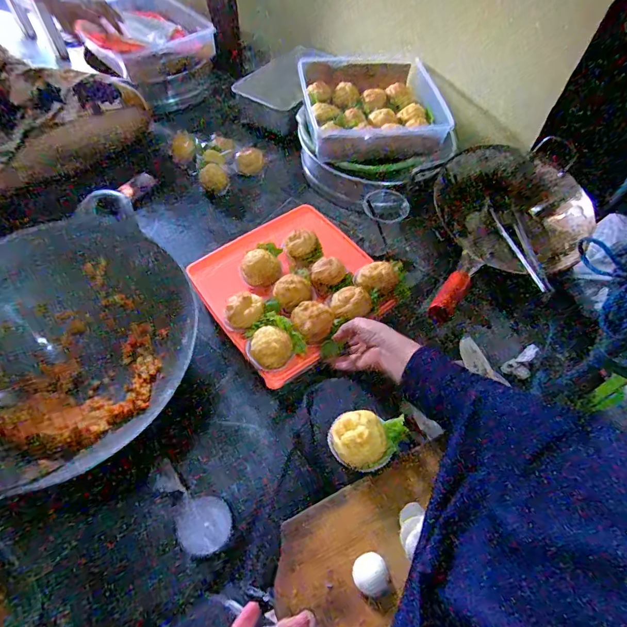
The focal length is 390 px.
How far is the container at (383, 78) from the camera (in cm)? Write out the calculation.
Opposite edges: (305, 108), (450, 109)
Physical size: about 33.3 cm
Size in pixels = sqrt((450 - 305)^2 + (109 - 108)^2) = 145 px
Distance = focal length * physical size / size in pixels = 390 * 33.3 / 145 = 89.6 cm
